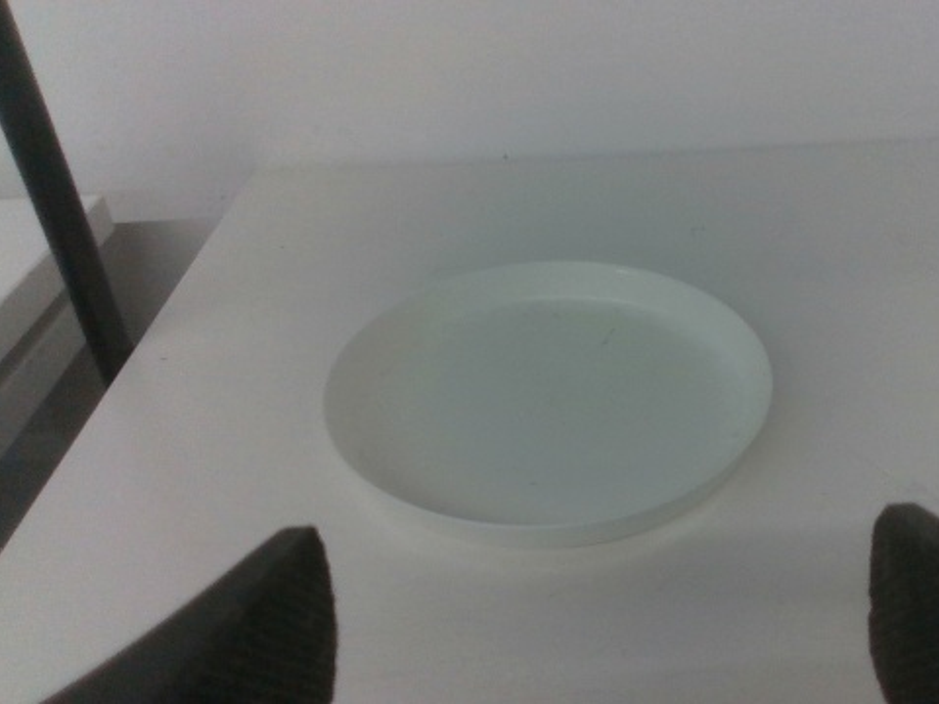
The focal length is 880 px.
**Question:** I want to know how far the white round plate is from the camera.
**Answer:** It's about 385mm away.

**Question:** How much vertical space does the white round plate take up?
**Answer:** It's 18mm tall.

